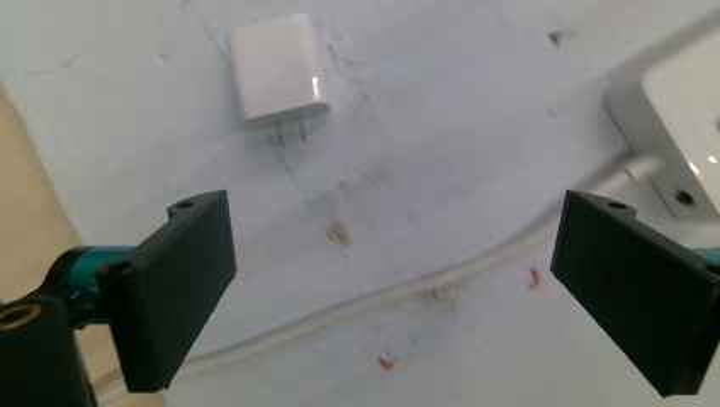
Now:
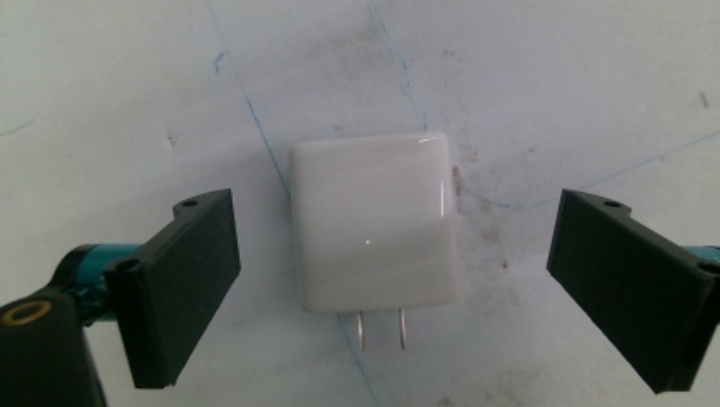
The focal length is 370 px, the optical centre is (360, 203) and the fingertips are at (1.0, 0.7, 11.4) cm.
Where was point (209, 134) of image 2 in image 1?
[184, 49]
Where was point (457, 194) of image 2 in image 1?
[333, 60]
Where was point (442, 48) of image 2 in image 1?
out of view
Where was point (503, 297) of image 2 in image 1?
[367, 116]
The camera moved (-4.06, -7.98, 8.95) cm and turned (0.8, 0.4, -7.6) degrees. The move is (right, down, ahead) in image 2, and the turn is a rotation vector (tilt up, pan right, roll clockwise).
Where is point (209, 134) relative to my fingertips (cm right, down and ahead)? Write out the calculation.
Match in image 1: (184, 49)
Lens distortion: small
With the camera's turn undone = (184, 49) rotated by (-0.8, -0.4, 7.6) degrees = (203, 33)
Shift in y = 33 - 134 = -101 px
Pixels from centre = 33 - 203 = -170 px
Depth = (focal length · move down - pixels from centre · move ahead) / shift = (370 · (-7.98) - (-170) · 8.95) / (-101) = (-2952.6 - (-1521.5)) / (-101) = -1431.1 / (-101) = 14.2 cm
Right of the camera = (x - centre x) · depth / focal length = (209 - 360) · 14.2 / 370 = -5.8 cm
Down from the camera = (y - centre y) · depth / focal length = (134 - 203) · 14.2 / 370 = -2.6 cm
Offset = (right, down, depth) - fingertips = (-5.8, -2.6, 14.2) - (1.0, 0.7, 11.4) = (-6.8, -3.3, 2.8) cm
Would the fingertips close on that exact spot? no
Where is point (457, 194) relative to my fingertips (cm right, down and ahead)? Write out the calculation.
Match in image 1: (333, 60)
Lens distortion: small
With the camera's turn undone = (333, 60) rotated by (-0.8, -0.4, 7.6) degrees = (349, 63)
Shift in y = 63 - 194 = -131 px
Pixels from centre = 63 - 203 = -140 px
Depth = (focal length · move down - pixels from centre · move ahead) / shift = (370 · (-7.98) - (-140) · 8.95) / (-131) = (-2952.6 - (-1253)) / (-131) = -1699.6 / (-131) = 13.0 cm
Right of the camera = (x - centre x) · depth / focal length = (457 - 360) · 13.0 / 370 = 3.4 cm
Down from the camera = (y - centre y) · depth / focal length = (194 - 203) · 13.0 / 370 = -0.3 cm
Offset = (right, down, depth) - fingertips = (3.4, -0.3, 13.0) - (1.0, 0.7, 11.4) = (2.4, -1.0, 1.6) cm
Would the fingertips close on that exact spot? no
